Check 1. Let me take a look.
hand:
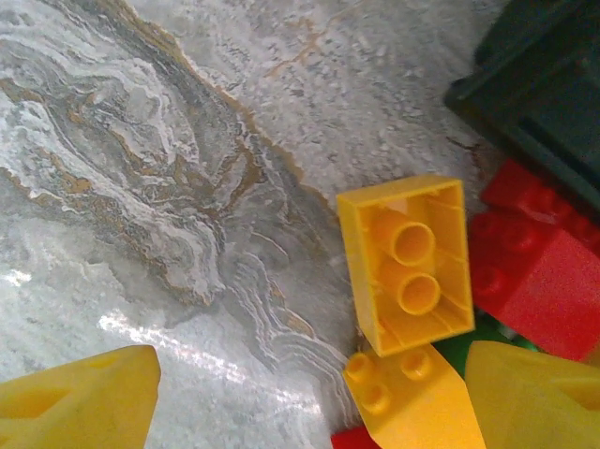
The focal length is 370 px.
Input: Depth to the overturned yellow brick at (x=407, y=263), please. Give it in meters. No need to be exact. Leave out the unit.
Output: 0.11
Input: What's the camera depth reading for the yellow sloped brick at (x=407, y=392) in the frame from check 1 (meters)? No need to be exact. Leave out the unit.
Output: 0.11
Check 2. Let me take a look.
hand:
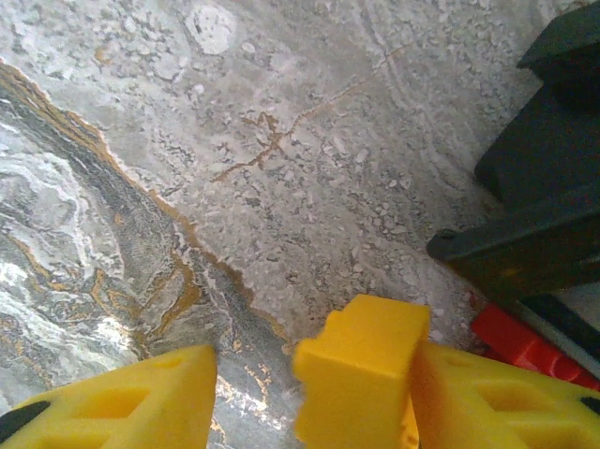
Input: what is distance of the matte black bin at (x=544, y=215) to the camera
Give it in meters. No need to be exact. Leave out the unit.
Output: 0.05
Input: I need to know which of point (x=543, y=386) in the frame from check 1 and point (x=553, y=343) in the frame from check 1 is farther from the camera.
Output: point (x=553, y=343) in the frame from check 1
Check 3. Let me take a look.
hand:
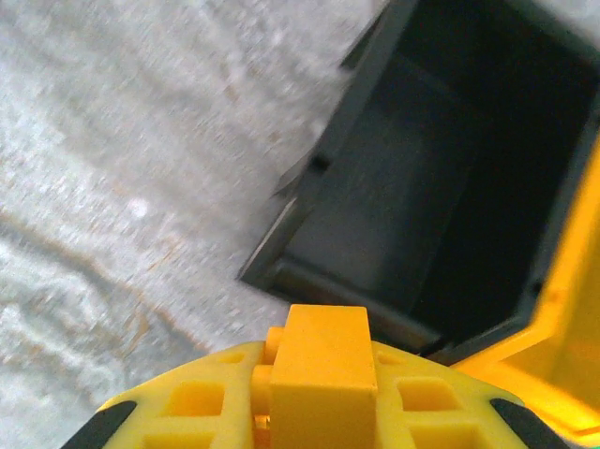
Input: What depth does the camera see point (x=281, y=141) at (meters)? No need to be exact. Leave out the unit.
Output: 0.22
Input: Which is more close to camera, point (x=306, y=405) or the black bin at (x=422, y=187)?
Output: point (x=306, y=405)
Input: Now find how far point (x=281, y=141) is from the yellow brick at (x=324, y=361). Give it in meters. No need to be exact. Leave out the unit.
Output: 0.17
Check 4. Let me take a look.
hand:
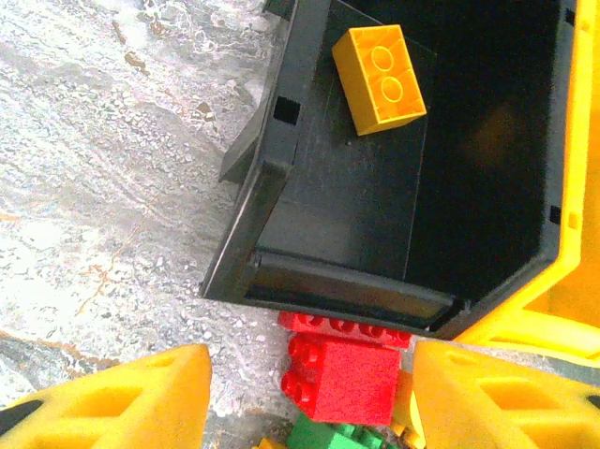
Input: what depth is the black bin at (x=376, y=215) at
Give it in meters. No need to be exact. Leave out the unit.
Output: 0.20
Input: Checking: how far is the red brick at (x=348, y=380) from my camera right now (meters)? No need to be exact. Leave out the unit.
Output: 0.15
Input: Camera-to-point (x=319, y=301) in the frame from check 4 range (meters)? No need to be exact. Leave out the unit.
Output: 0.15
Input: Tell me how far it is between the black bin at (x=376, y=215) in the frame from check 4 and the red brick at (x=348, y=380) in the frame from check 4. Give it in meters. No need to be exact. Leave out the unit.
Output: 0.09
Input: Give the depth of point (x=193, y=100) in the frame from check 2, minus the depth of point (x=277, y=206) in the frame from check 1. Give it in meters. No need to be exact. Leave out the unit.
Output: -0.04
